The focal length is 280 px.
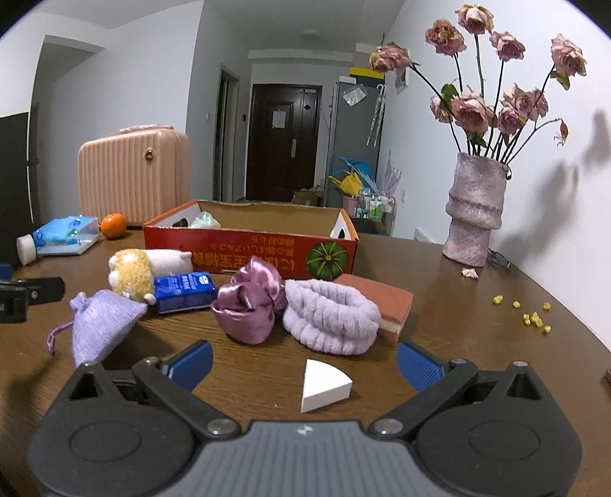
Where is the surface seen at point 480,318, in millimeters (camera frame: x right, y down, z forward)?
(253, 62, 354)

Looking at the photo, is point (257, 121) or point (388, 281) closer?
point (388, 281)

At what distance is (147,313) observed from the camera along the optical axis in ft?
0.988

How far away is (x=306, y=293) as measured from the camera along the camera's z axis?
27.4 centimetres

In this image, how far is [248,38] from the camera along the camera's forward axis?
9.989 ft

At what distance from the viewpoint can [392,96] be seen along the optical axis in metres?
2.213

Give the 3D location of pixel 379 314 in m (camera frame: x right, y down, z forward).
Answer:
(0.069, 0.036, 0.261)

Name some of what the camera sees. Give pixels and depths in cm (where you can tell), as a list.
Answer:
- wooden table (458, 325): 33.6 cm
- pouch (101, 325): 20.8 cm
- brown-topped sponge (382, 298)
- white wedge sponge (323, 384): 20.8 cm

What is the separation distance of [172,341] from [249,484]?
263 mm

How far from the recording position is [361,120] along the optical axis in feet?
8.876

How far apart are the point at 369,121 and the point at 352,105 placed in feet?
0.824

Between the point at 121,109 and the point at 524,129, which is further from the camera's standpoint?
the point at 121,109

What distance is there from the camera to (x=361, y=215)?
2211mm

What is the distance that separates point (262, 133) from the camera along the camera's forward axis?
4434 millimetres

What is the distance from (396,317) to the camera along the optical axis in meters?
0.288

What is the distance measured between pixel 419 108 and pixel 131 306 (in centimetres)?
192.2

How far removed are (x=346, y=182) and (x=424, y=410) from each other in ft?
9.083

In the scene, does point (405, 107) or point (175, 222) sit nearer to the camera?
point (175, 222)
